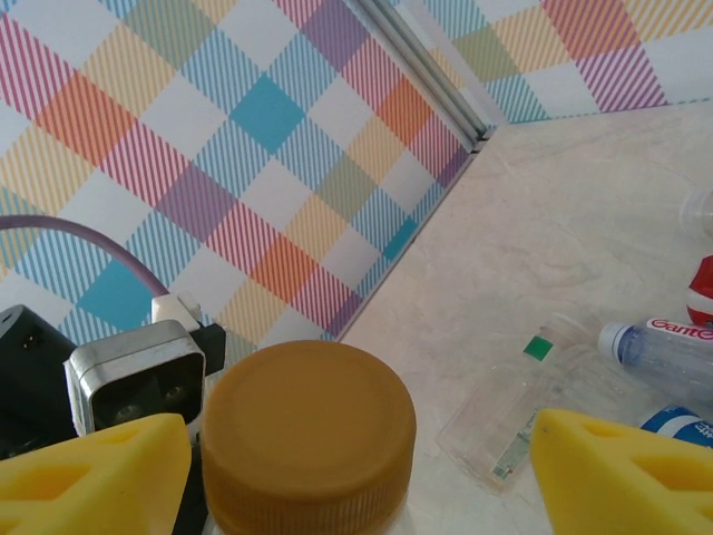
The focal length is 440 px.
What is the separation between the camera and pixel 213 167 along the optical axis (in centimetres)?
65.2

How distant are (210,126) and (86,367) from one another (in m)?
0.559

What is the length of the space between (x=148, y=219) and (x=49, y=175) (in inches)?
5.09

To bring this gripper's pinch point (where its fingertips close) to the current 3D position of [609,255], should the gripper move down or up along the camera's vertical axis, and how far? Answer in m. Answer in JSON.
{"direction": "up", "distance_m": 0.049}

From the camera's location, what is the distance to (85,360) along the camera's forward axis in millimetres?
151

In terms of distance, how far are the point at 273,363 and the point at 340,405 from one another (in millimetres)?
19

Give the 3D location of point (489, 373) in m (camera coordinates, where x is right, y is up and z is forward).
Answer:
(0.146, -0.111, 0.462)

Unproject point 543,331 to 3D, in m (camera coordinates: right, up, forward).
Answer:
(0.173, -0.056, 0.392)

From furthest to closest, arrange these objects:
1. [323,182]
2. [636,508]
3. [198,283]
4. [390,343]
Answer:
[323,182] → [198,283] → [390,343] → [636,508]

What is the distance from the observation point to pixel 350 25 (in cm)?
69.8

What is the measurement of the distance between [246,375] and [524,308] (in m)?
0.443

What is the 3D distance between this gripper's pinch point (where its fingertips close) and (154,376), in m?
0.098

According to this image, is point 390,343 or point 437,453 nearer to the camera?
point 437,453

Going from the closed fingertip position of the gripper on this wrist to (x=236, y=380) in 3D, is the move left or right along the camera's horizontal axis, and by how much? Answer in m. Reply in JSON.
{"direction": "left", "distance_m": 0.025}

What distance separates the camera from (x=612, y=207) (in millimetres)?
476

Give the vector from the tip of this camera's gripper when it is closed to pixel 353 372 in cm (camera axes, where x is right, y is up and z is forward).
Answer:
(-0.1, 1.3, 0.1)

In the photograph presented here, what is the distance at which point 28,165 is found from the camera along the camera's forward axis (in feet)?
1.815

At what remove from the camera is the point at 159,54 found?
0.592 meters

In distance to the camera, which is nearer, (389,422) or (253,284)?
(389,422)

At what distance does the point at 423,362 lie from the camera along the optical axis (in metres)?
0.544

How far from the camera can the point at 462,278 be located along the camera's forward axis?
0.585m

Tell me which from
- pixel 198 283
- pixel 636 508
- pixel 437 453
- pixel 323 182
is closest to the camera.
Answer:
pixel 636 508

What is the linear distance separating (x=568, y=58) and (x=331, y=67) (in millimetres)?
345

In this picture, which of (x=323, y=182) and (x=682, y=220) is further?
(x=323, y=182)

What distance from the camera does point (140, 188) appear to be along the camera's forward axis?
0.615 metres

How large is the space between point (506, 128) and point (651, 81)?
23.9cm

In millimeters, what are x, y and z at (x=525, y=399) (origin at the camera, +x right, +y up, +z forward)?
(166, -124, 415)
